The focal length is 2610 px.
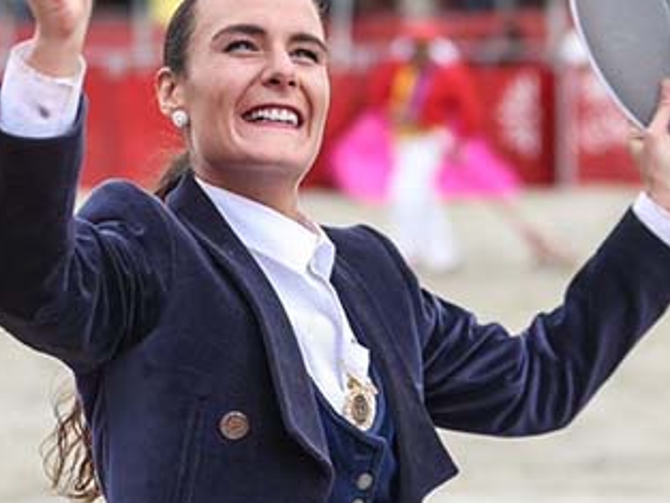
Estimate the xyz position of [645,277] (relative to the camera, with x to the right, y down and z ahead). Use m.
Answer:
(0.37, 0.03, 3.10)

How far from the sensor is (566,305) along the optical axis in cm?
314

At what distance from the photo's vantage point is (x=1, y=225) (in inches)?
96.3

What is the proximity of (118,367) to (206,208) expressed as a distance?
0.22m

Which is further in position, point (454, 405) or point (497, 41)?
point (497, 41)

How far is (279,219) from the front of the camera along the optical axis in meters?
2.86

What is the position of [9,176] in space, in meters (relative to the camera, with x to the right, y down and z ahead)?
(-0.30, -0.07, 2.43)

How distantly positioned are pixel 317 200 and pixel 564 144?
1.93m

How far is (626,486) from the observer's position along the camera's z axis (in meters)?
8.47

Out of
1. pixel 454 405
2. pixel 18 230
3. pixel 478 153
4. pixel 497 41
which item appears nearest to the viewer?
pixel 18 230

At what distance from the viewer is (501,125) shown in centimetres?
1776

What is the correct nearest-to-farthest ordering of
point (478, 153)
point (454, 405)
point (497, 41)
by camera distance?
point (454, 405) < point (478, 153) < point (497, 41)

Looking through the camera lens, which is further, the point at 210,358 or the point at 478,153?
the point at 478,153

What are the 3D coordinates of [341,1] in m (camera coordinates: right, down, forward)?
(0.04, -1.66, 17.34)

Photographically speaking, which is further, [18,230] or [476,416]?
[476,416]

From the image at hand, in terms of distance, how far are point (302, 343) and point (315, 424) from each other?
0.12 metres

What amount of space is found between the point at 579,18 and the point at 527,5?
15.7 meters

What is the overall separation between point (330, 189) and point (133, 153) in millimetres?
1647

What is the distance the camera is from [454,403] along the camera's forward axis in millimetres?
3089

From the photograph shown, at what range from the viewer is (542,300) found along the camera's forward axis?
12.8 meters

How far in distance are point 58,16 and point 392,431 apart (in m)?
0.69

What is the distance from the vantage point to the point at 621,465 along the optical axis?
8.89 metres

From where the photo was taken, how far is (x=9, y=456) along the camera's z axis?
8.99 m
